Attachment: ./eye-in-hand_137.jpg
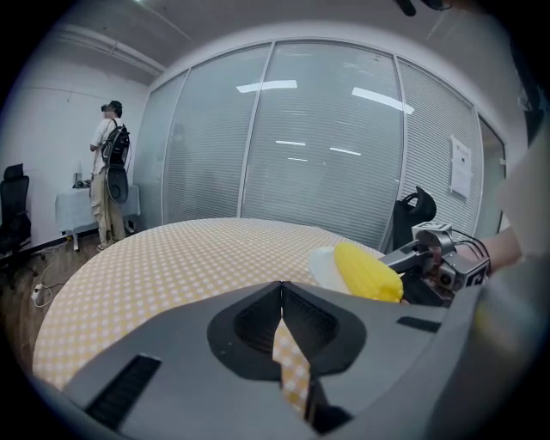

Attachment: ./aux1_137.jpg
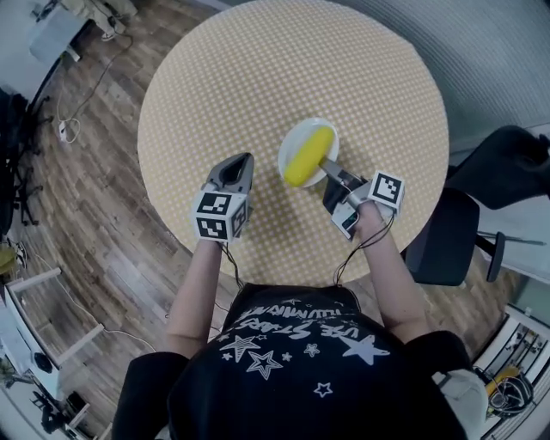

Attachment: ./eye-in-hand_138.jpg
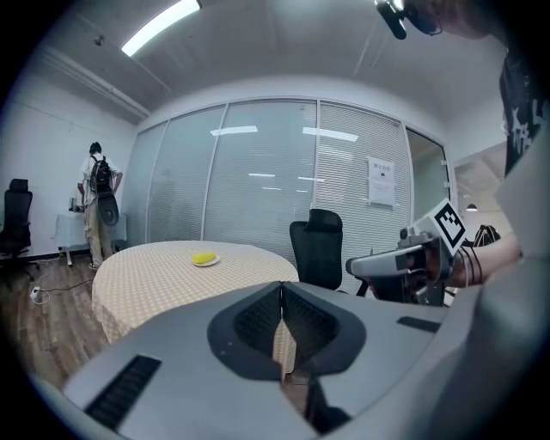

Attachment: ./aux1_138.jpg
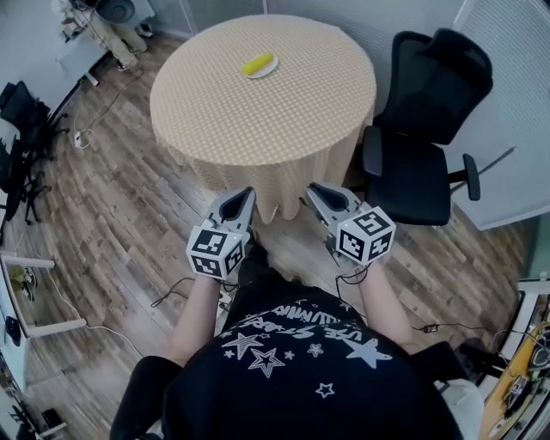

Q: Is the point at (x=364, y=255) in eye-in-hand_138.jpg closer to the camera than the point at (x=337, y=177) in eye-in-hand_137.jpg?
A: no
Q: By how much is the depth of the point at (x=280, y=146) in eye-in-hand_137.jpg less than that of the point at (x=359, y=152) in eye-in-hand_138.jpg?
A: 274 mm
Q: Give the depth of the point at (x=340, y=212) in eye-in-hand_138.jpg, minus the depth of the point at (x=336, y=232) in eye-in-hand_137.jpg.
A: 291 mm
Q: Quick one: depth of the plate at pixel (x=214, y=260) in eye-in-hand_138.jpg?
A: 629 mm
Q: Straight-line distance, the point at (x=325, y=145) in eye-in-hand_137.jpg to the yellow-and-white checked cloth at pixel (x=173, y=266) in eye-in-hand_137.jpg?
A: 945 mm
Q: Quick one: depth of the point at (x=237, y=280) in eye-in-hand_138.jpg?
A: 473 mm
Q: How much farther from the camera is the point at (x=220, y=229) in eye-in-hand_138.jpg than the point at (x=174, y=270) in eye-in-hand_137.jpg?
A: 1022 mm
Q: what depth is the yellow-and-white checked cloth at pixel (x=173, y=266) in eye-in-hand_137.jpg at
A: 233 mm
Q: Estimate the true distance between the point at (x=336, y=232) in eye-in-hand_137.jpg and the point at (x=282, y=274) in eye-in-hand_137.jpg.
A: 661 mm
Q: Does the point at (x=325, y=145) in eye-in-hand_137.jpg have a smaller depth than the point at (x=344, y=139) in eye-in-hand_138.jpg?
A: yes
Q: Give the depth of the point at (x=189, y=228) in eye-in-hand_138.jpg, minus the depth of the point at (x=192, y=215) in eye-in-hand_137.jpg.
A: 177 mm
